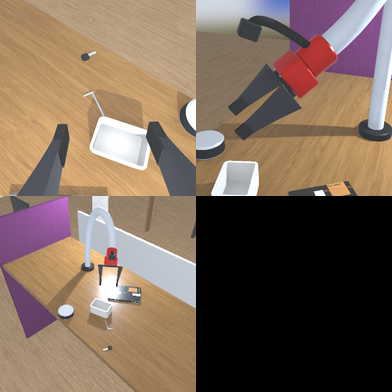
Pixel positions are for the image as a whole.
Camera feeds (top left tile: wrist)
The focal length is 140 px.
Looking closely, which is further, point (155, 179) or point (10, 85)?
point (10, 85)

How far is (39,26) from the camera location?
444 mm

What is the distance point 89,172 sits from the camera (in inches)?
11.34

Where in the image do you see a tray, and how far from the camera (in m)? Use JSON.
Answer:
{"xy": [121, 143], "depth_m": 0.308}

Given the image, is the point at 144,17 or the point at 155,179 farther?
the point at 144,17

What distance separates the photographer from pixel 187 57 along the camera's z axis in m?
1.448

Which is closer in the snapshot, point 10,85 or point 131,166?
point 131,166

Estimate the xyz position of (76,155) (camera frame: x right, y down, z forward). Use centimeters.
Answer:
(-4.5, 12.1, 30.1)

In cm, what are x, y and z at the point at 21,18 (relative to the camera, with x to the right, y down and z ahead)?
(-24.8, -25.8, 45.8)

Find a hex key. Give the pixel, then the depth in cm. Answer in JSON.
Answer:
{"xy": [96, 101], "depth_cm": 34.4}

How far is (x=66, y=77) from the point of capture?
37.3 cm

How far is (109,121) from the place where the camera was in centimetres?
28.7

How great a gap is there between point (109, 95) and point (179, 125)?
172 mm

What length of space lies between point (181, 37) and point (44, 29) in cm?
159.2

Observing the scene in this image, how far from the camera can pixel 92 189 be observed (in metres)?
0.277

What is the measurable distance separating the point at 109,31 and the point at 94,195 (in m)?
1.602

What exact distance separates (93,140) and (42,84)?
0.664 feet

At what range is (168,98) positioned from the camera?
0.352 m

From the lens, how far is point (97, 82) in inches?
14.51
